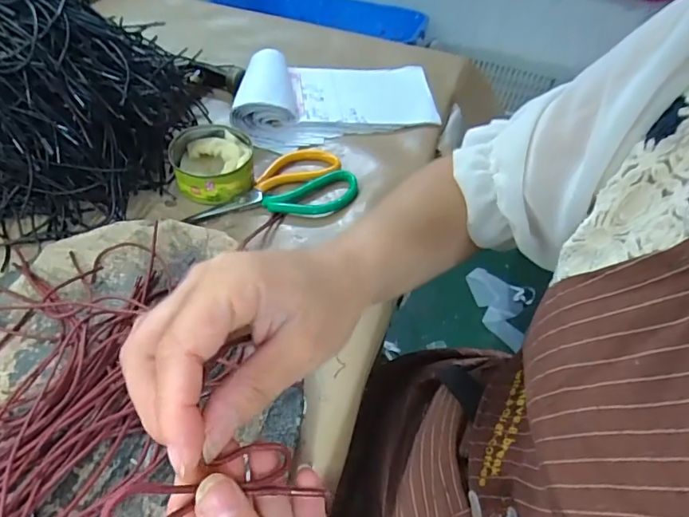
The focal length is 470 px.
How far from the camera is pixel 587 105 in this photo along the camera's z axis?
27.4 centimetres

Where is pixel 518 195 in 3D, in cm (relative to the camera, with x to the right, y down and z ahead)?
(11.9, -4.3, 32.2)

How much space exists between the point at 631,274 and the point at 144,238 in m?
0.376

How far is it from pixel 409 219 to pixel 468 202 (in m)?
0.063

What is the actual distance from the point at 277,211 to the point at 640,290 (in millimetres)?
336

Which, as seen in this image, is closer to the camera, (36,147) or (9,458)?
(9,458)

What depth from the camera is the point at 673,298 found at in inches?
8.38

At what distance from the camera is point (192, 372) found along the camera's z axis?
16.7 centimetres

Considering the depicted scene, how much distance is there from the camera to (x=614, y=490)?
8.43 inches

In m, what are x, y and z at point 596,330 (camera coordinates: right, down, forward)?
(0.128, 0.037, 0.242)

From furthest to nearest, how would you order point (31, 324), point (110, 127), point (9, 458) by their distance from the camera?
1. point (110, 127)
2. point (31, 324)
3. point (9, 458)

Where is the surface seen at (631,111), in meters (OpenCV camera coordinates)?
(0.140, -0.072, 0.232)

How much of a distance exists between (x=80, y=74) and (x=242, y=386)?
348 mm

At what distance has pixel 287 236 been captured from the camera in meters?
0.466

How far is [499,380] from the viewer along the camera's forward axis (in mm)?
365

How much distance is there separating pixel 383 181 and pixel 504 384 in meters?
0.250

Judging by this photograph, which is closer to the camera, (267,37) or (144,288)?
(144,288)

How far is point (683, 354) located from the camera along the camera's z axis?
0.205 meters

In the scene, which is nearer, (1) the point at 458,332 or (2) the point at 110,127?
(2) the point at 110,127

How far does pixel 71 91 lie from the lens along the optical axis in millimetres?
388

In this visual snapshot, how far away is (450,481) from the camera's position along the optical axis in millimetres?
337

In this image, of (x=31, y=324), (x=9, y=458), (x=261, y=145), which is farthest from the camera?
(x=261, y=145)

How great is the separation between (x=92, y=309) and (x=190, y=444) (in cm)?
24.1
